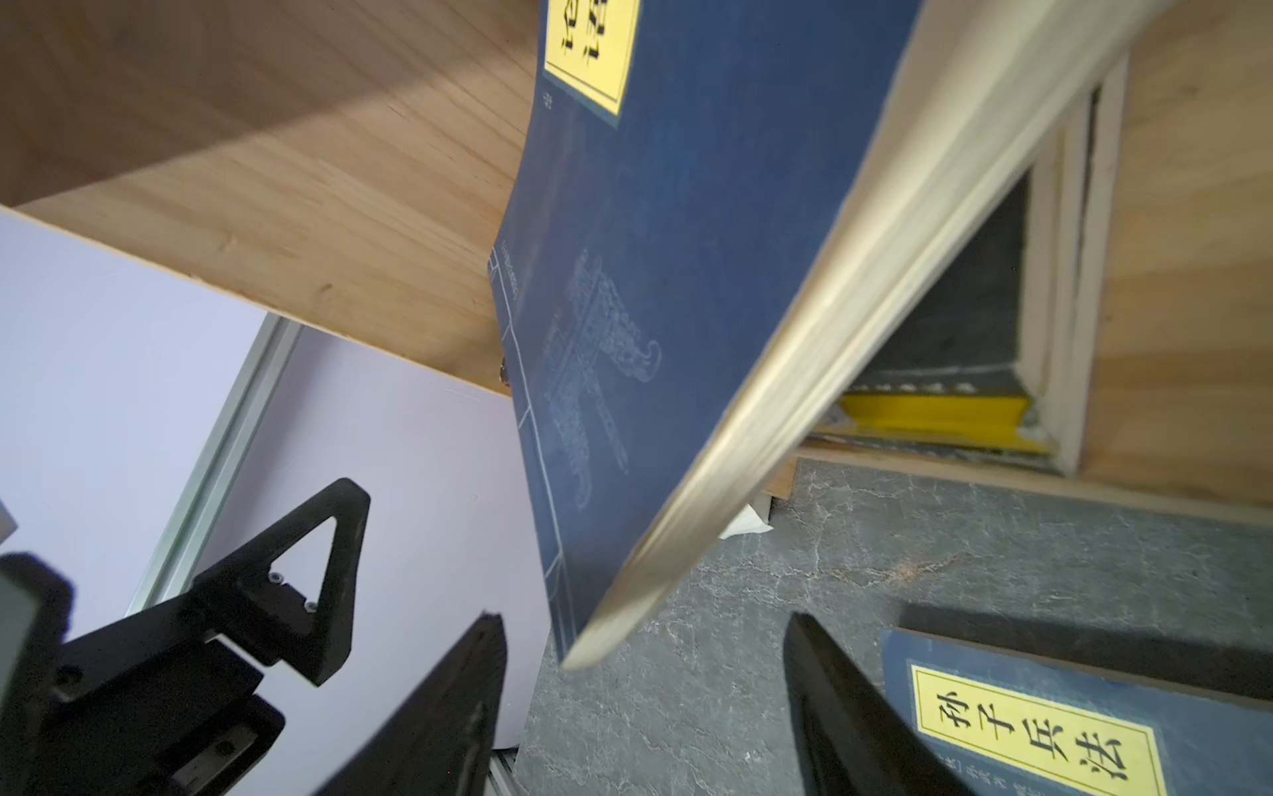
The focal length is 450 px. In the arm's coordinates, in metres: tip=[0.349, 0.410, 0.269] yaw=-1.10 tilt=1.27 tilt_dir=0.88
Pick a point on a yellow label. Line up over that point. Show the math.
Yellow label: pixel (1094, 753)
Spot straight below the gripper: (638, 638)
Error right in the image ≈ 0.015 m
Error up in the image ≈ -0.029 m
Image right, in the arm's axes = (cos(yaw), sin(yaw)) = (cos(-1.10), sin(-1.10)) = (0.454, -0.891)
Image up, in the arm's axes = (-sin(yaw), cos(yaw)) = (0.891, 0.454)
Move = error right × image right + error up × image up = 0.015 × (0.454, -0.891) + (-0.029) × (0.891, 0.454) = (-0.019, -0.027) m
New position = tip + move = (0.349, 0.410) + (-0.019, -0.027) = (0.330, 0.383) m
Distance to move = √((-0.019)² + (-0.027)²) = 0.033 m
Lined up before the move (within 0.02 m)? 0.033 ≥ 0.02, so no
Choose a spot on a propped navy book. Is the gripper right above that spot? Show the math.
Propped navy book: pixel (771, 158)
Spot straight below the gripper: (638, 638)
Error right in the image ≈ 0.068 m
Error up in the image ≈ 0.046 m
Image right, in the arm's axes = (cos(yaw), sin(yaw)) = (cos(-1.10), sin(-1.10)) = (0.454, -0.891)
Image up, in the arm's axes = (-sin(yaw), cos(yaw)) = (0.891, 0.454)
Move = error right × image right + error up × image up = 0.068 × (0.454, -0.891) + 0.046 × (0.891, 0.454) = (0.072, -0.040) m
New position = tip + move = (0.349, 0.410) + (0.072, -0.040) = (0.421, 0.370) m
Distance to move = √(0.072² + (-0.040)²) = 0.082 m
Lined up (within 0.02 m)? 0.082 ≥ 0.02, so no
